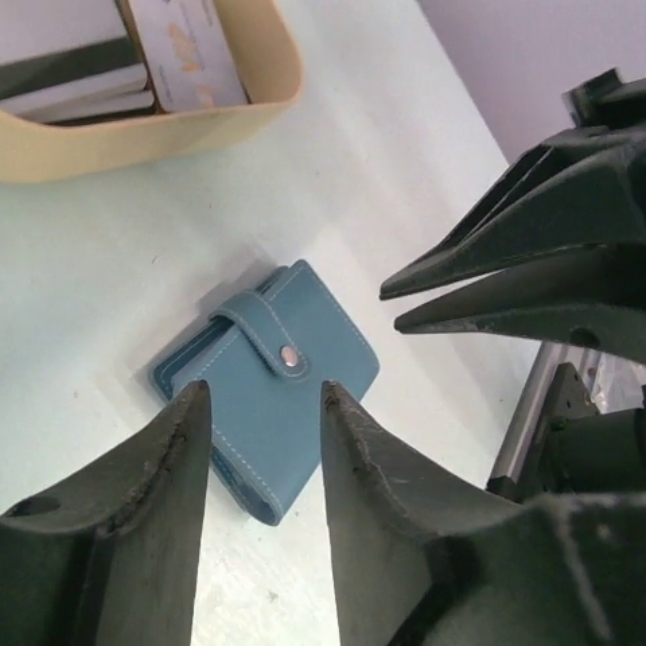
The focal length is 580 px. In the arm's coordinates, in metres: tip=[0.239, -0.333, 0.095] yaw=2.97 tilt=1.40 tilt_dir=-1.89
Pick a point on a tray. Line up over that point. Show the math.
Tray: at (34, 141)
Where the gripper would land: (264, 393)
Error right in the picture ~ -0.057 m
Error up in the picture ~ 0.084 m
Picture right, in the arm's axes = (cos(yaw), sin(yaw)) = (cos(2.97), sin(2.97)) = (-0.985, 0.171)
Picture up, in the arm's axes = (-sin(yaw), cos(yaw)) = (-0.171, -0.985)
Move = error right * picture right + error up * picture up = -0.057 * (-0.985, 0.171) + 0.084 * (-0.171, -0.985) = (0.042, -0.092) m
New position = tip + move = (0.239, -0.333) + (0.042, -0.092) = (0.281, -0.425) m
Distance to move = sqrt(0.042**2 + (-0.092)**2) = 0.101 m
Lined up already (within 0.02 m)? 0.101 >= 0.02, so no
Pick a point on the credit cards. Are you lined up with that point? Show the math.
Credit cards: at (73, 81)
Where the gripper would land: (264, 393)
Error right in the picture ~ -0.048 m
Error up in the picture ~ 0.128 m
Picture right, in the arm's axes = (cos(yaw), sin(yaw)) = (cos(2.97), sin(2.97)) = (-0.985, 0.171)
Picture up, in the arm's axes = (-sin(yaw), cos(yaw)) = (-0.171, -0.985)
Move = error right * picture right + error up * picture up = -0.048 * (-0.985, 0.171) + 0.128 * (-0.171, -0.985) = (0.025, -0.134) m
New position = tip + move = (0.239, -0.333) + (0.025, -0.134) = (0.264, -0.467) m
Distance to move = sqrt(0.025**2 + (-0.134)**2) = 0.136 m
Lined up (within 0.02 m)? 0.136 >= 0.02, so no
